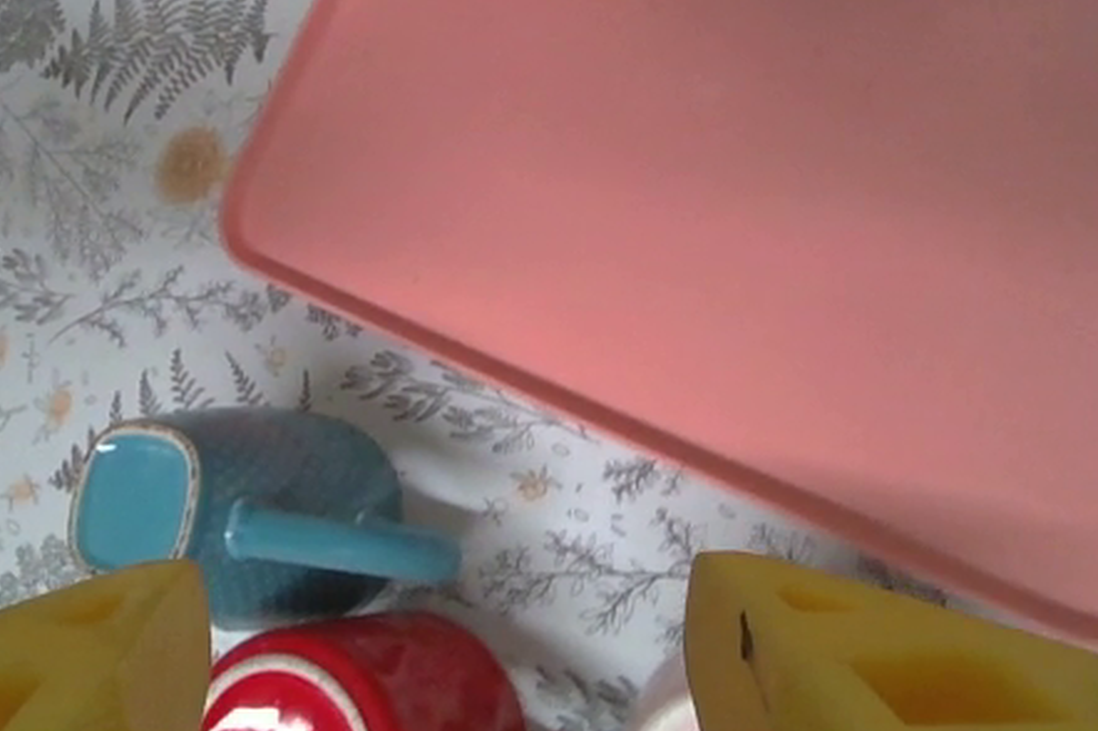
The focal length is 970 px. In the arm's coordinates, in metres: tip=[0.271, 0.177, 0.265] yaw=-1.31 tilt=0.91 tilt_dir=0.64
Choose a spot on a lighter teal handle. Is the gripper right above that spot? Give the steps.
Lighter teal handle: pixel (341, 548)
Where the gripper would land: (792, 610)
Error right in the image ≈ -0.122 m
Error up in the image ≈ 0.021 m
Image right, in the arm's axes = (cos(yaw), sin(yaw)) = (cos(-1.31), sin(-1.31)) = (0.258, -0.966)
Image up, in the arm's axes = (-sin(yaw), cos(yaw)) = (0.966, 0.258)
Move = error right · image right + error up · image up = -0.122 · (0.258, -0.966) + 0.021 · (0.966, 0.258) = (-0.011, 0.123) m
Goal = tip + move = (0.271, 0.177) + (-0.011, 0.123) = (0.260, 0.300) m
Length of the move = √((-0.011)² + 0.123²) = 0.123 m
Lined up (within 0.02 m)? 0.123 ≥ 0.02, so no
